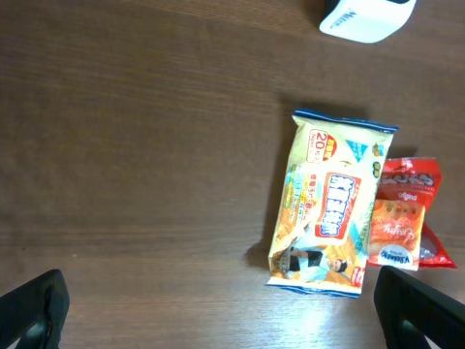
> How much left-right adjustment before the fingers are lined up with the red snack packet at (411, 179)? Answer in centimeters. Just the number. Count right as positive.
24.6
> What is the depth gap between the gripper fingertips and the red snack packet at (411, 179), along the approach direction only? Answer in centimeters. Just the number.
29.7
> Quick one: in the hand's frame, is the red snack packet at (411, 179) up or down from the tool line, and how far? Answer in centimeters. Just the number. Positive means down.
11.4
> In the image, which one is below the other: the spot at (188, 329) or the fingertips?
the spot at (188, 329)
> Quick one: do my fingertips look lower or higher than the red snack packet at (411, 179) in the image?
lower
